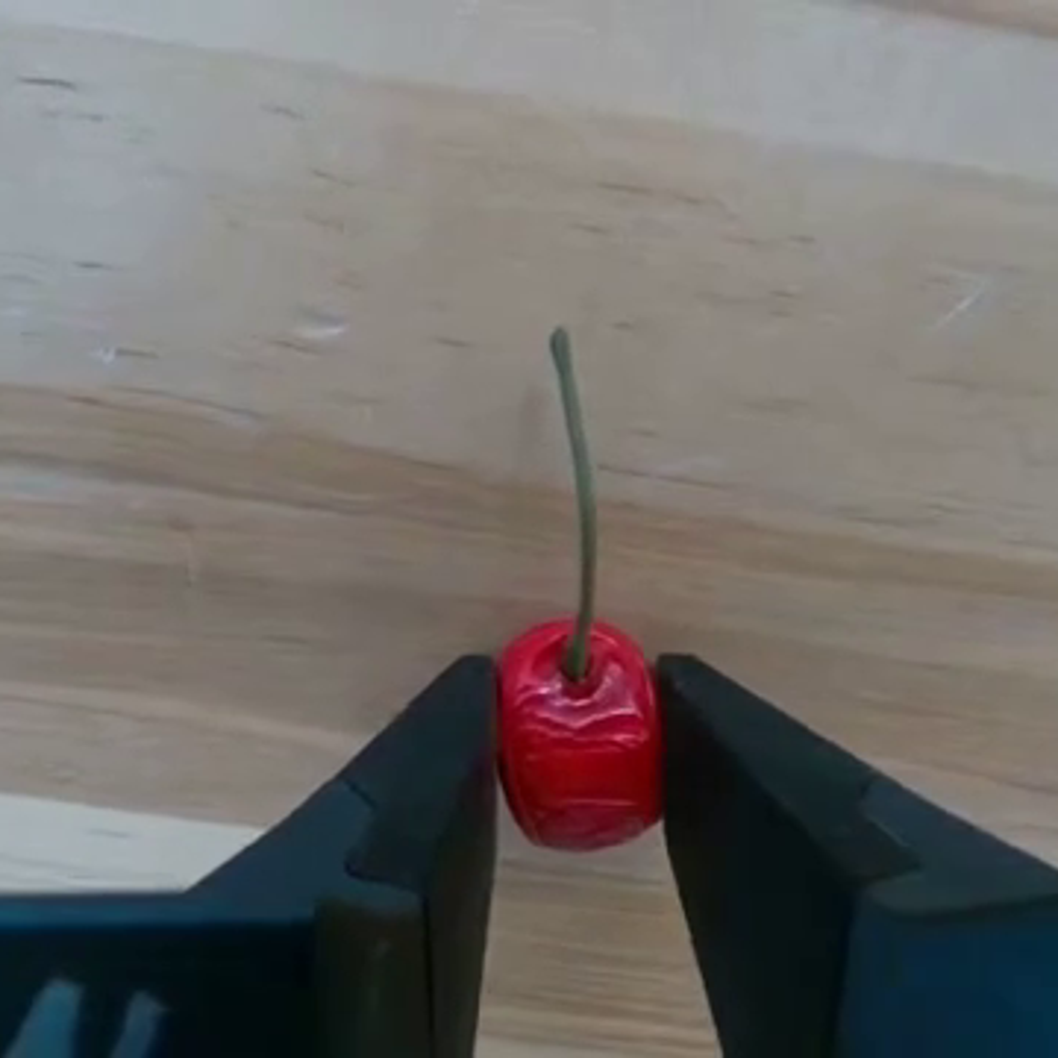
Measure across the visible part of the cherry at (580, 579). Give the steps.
Actual size ≈ 4.7 cm
Edges: (580, 404), (580, 850)
Size in pixels = 850 - 404 = 446 px
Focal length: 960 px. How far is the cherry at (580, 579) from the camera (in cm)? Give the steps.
Depth = focal length · actual size / size in pixels = 960 · 4.7 / 446 = 10.1 cm
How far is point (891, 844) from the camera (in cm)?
6.4
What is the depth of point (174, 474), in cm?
10.5
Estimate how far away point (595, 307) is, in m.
0.098
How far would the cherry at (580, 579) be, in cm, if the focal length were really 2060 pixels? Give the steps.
Depth = focal length · actual size / size in pixels = 2060 · 4.7 / 446 = 21.7 cm
